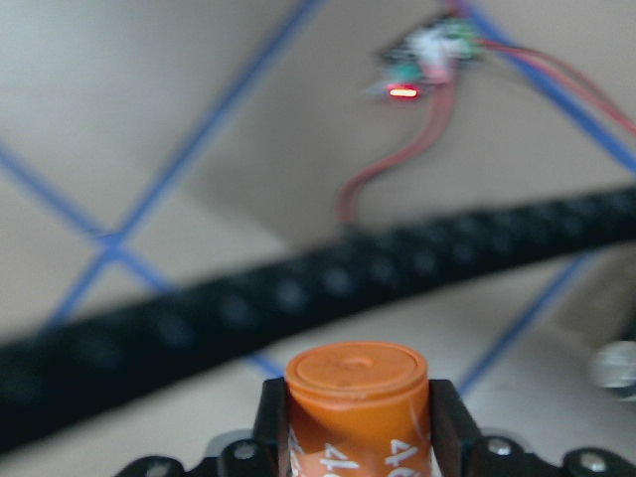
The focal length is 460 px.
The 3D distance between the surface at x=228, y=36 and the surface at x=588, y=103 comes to twenty-two centimetres.
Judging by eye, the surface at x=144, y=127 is twenty-eight centimetres from the camera.
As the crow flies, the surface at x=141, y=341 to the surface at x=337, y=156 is sixteen centimetres.
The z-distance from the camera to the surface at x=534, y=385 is thirty-one centimetres.
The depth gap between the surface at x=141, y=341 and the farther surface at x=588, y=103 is eleven centimetres.
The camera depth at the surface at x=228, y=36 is twenty-seven centimetres.
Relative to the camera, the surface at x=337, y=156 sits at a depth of twenty-eight centimetres.
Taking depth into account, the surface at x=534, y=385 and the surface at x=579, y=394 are three centimetres apart.
